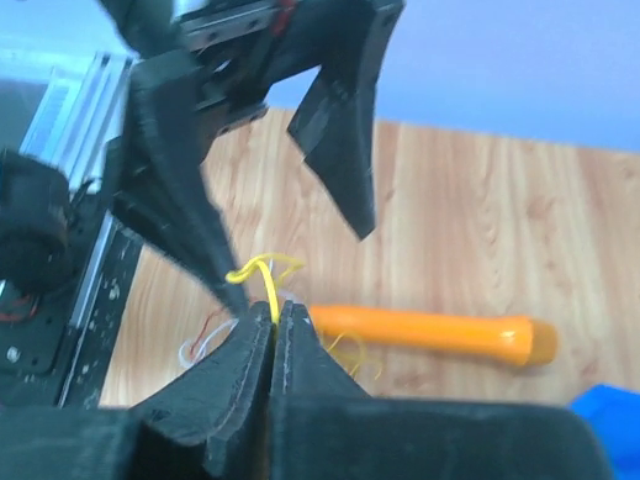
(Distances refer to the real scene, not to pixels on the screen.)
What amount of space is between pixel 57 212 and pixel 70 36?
33.7cm

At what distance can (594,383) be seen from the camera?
1.718 ft

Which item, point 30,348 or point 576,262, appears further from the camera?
point 576,262

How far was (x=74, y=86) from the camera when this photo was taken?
0.64 metres

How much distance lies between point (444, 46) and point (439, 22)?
3.1cm

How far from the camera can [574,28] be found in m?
0.58

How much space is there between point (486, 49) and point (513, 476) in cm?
64.9

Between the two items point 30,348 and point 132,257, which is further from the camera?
point 132,257

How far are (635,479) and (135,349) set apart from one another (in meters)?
0.46

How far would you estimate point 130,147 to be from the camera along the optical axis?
198 mm

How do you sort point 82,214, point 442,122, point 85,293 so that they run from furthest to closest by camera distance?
point 442,122
point 82,214
point 85,293

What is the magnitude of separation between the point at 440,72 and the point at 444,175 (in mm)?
125

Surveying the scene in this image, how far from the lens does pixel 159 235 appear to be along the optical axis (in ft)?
0.80

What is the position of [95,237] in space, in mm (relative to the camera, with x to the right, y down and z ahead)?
(-236, -3, 544)

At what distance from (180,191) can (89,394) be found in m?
0.35

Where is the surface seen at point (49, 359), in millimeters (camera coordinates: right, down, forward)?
(-249, 110, 470)

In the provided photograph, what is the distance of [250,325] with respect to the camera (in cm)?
12.1

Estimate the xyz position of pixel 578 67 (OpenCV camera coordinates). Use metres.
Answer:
(0.296, -0.197, 0.623)

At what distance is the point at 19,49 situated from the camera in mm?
659

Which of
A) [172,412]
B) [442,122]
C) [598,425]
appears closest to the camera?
[172,412]

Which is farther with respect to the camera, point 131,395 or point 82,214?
point 82,214

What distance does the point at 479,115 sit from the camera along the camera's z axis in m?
0.70

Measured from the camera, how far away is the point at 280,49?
0.23 m
